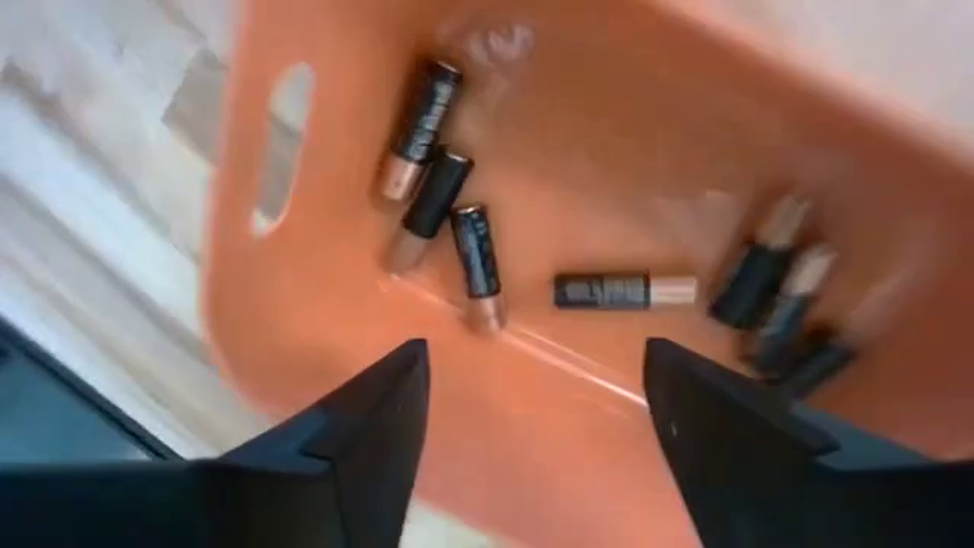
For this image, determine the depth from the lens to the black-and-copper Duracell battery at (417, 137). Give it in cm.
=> about 16.1 cm
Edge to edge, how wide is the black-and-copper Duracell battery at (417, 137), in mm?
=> about 13 mm
